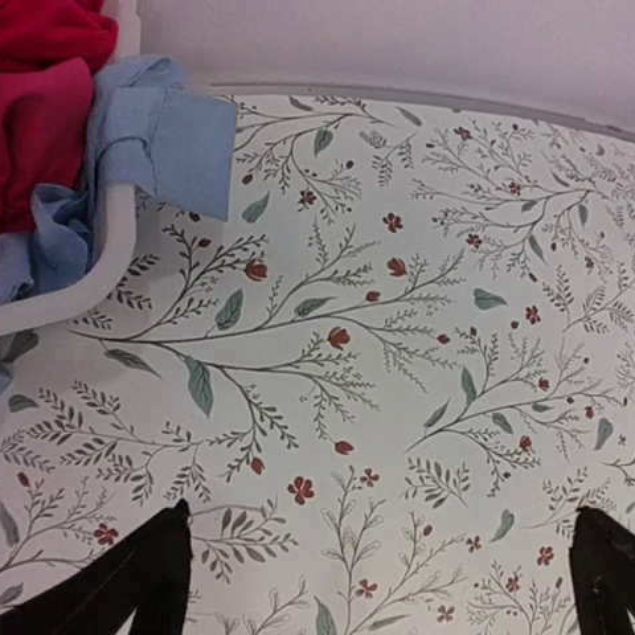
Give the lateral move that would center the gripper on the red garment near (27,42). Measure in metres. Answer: Left: 0.183 metres.
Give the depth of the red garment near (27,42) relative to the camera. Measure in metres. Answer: ~0.155 metres.
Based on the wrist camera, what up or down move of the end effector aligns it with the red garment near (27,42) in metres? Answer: Up: 0.146 metres.
